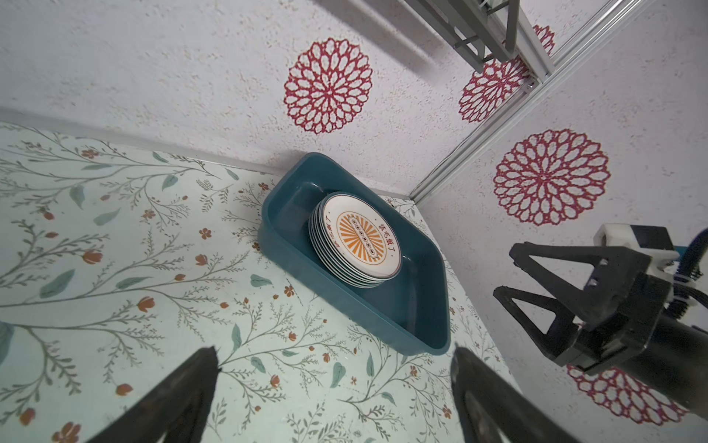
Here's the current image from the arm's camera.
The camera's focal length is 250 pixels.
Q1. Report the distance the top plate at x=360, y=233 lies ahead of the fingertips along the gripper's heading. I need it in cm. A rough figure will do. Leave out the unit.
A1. 34

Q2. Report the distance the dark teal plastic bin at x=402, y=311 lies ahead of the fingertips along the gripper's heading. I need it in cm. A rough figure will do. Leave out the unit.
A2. 28

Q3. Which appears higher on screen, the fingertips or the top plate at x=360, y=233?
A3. the top plate at x=360, y=233

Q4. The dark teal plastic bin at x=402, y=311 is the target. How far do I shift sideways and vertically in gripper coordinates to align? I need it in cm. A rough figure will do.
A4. 13 to the right, 27 down

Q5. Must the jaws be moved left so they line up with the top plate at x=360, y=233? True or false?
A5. false

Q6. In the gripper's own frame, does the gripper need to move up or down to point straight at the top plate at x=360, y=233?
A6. down

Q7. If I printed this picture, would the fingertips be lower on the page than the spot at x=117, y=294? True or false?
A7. true

